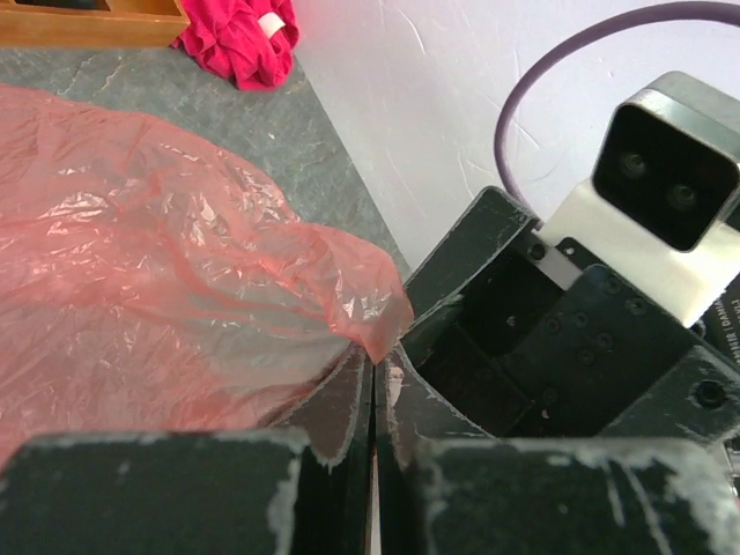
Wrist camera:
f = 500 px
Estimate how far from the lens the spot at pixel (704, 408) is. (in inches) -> The camera is 5.2 inches from the spot at pixel (704, 408).
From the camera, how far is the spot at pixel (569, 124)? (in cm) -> It's roughly 65.4 centimetres from the lens.
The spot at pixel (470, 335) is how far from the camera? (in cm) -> 18.8 centimetres.
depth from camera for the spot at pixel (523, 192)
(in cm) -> Approximately 71.5 centimetres.
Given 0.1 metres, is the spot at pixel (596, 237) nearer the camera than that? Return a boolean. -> false
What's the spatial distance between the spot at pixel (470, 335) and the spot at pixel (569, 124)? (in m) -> Around 0.565 metres.
